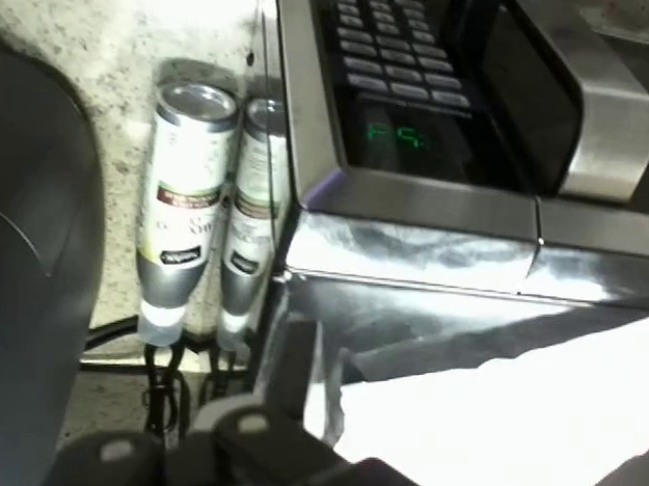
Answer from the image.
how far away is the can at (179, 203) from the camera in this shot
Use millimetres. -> 511
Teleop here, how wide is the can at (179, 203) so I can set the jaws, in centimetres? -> 5.4
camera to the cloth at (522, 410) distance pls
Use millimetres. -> 334
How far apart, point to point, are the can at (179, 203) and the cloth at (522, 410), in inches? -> 11.4
